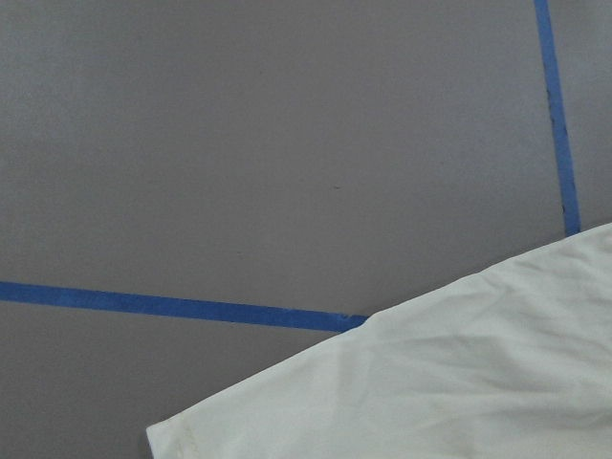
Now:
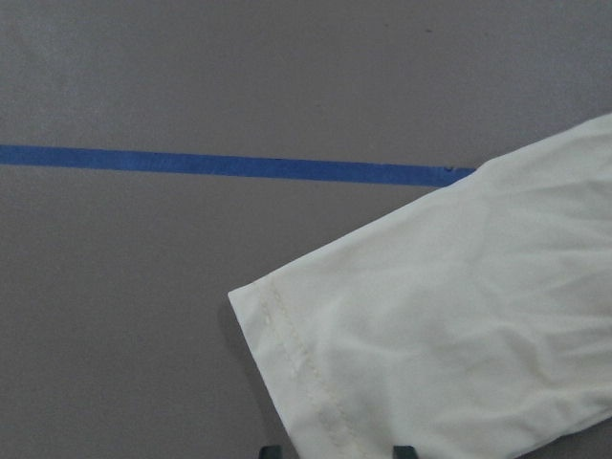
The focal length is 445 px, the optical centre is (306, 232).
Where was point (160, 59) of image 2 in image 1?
[103, 201]
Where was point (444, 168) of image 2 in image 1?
[340, 315]
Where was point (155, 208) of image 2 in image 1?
[87, 344]
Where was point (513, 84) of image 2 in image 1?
[404, 240]
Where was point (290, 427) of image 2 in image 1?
out of view
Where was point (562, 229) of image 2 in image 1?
[432, 376]
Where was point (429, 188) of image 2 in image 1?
[327, 334]
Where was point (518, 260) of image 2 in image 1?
[394, 403]
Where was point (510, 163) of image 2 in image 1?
[394, 315]
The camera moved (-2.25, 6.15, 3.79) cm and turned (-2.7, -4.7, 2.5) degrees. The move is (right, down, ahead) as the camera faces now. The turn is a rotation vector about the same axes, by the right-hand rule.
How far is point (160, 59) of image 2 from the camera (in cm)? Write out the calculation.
Match in image 1: (103, 201)
Lens distortion: small
Corrected for the turn = (103, 201) rotated by (2.7, 4.7, -2.5) degrees = (143, 189)
Disparity in y = 189 - 59 = 130 px
Pixels from centre = 189 - 232 = -43 px
Depth = (focal length * move down - pixels from centre * move ahead) / disparity = (445 * 6.15 - (-43) * 3.79) / 130 = (2736.75 - (-162.97)) / 130 = 2899.72 / 130 = 22.3 cm
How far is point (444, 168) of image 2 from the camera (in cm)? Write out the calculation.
Match in image 1: (340, 315)
Lens distortion: small
Corrected for the turn = (340, 315) rotated by (2.7, 4.7, -2.5) degrees = (380, 292)
Disparity in y = 292 - 168 = 124 px
Pixels from centre = 292 - 232 = 60 px
Depth = (focal length * move down - pixels from centre * move ahead) / disparity = (445 * 6.15 - 60 * 3.79) / 124 = (2736.75 - 227.4) / 124 = 2509.35 / 124 = 20.2 cm
